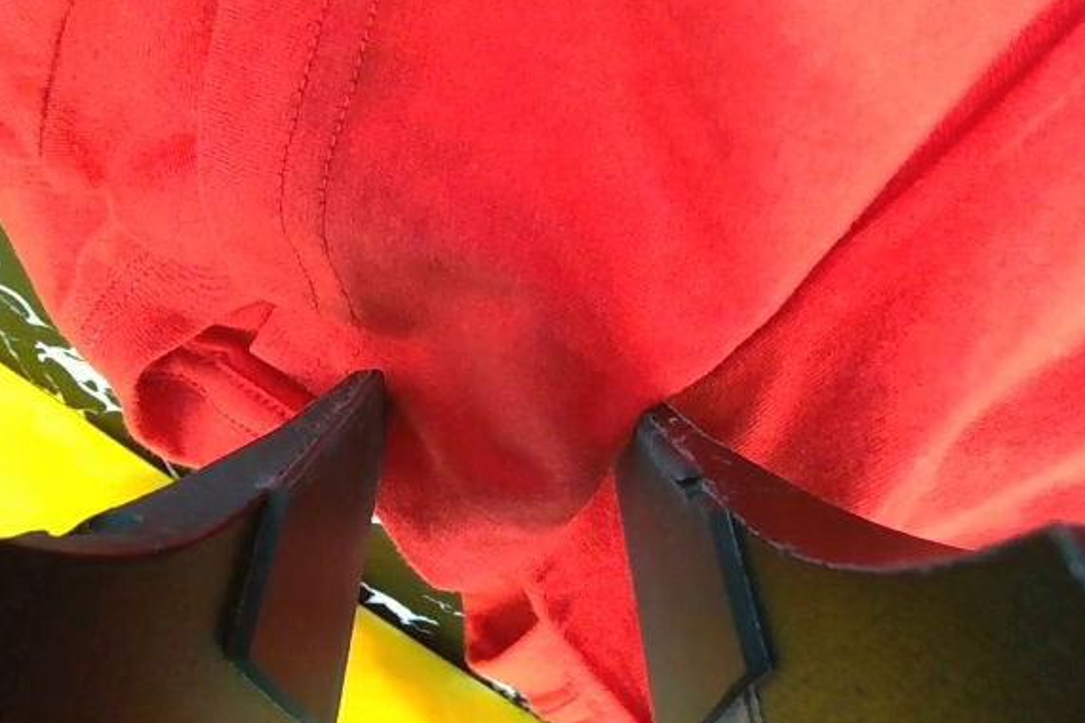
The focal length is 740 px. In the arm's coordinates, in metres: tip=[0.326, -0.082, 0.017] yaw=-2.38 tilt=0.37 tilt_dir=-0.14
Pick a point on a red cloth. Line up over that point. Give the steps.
Red cloth: pixel (560, 134)
Spot straight below the gripper: (495, 398)
Offset right in the image ≈ 0.011 m
Offset up in the image ≈ 0.060 m
Image right, in the arm's axes = (cos(yaw), sin(yaw)) = (cos(-2.38), sin(-2.38)) = (-0.724, -0.690)
Image up, in the arm's axes = (-sin(yaw), cos(yaw)) = (0.690, -0.724)
Move = offset right · image right + offset up · image up = 0.011 · (-0.724, -0.690) + 0.060 · (0.690, -0.724) = (0.033, -0.051) m
New position = tip + move = (0.326, -0.082) + (0.033, -0.051) = (0.359, -0.133) m
Length of the move = √(0.033² + (-0.051)²) = 0.061 m
Lined up before moving (within 0.02 m)? 0.061 ≥ 0.02, so no
